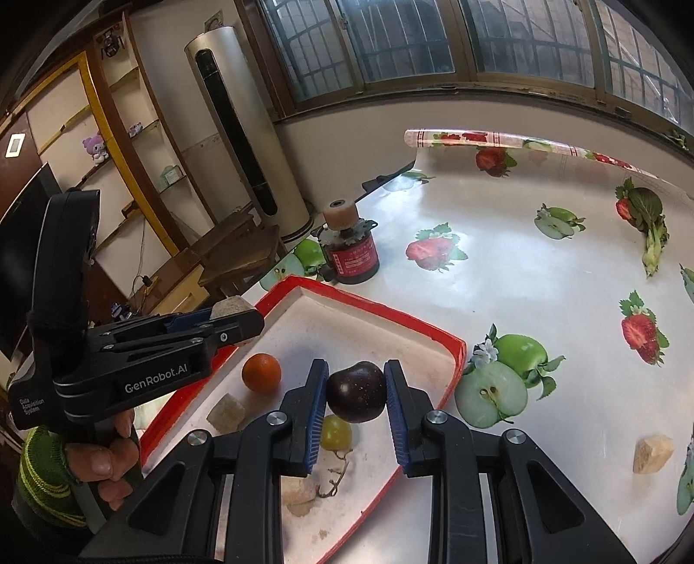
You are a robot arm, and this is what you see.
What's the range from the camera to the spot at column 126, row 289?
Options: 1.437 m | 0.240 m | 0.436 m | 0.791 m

1.437 m

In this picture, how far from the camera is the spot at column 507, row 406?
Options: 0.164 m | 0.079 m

0.164 m

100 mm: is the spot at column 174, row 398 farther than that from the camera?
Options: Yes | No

Yes

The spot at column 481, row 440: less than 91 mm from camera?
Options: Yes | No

Yes

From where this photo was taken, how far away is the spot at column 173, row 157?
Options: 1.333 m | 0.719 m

1.333 m

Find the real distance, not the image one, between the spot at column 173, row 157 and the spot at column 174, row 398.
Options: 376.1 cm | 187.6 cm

187.6 cm

